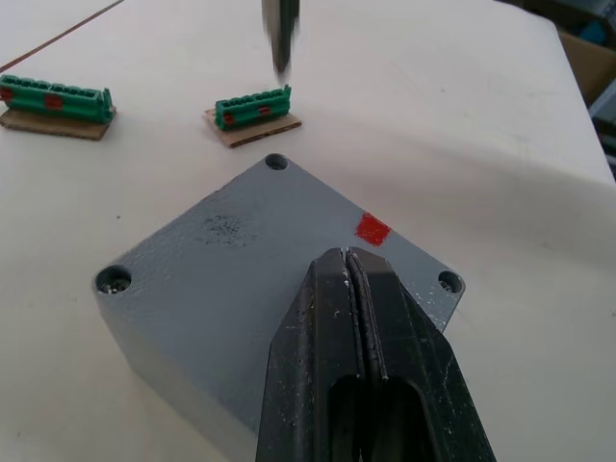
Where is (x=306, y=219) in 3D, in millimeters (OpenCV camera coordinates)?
(-1, -3, 119)

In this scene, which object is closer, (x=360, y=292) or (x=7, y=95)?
(x=360, y=292)

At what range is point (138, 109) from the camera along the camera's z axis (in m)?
0.212

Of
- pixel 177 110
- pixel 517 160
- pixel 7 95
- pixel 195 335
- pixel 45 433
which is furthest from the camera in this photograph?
pixel 517 160

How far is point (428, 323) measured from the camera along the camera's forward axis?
0.219 feet

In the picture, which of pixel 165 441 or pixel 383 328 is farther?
pixel 165 441

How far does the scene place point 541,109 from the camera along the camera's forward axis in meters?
0.318

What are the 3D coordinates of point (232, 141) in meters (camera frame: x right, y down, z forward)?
(-0.042, -0.047, 0.204)

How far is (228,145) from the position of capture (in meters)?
0.204

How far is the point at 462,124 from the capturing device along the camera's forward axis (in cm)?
27.4

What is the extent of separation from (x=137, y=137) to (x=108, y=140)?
0.046 ft

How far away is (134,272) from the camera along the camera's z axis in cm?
9.6

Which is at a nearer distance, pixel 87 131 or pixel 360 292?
pixel 360 292

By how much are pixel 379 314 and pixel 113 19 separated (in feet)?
0.975

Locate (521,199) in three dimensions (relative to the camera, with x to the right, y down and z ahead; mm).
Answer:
(131, -18, 234)

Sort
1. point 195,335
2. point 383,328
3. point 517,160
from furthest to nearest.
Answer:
point 517,160, point 195,335, point 383,328

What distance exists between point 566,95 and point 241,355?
392 millimetres

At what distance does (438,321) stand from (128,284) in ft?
0.270

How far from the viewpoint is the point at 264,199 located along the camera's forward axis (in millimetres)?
121

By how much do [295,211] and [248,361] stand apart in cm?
5.0

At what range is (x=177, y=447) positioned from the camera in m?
0.117

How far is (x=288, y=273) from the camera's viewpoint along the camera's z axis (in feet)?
0.342

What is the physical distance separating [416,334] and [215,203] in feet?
0.245
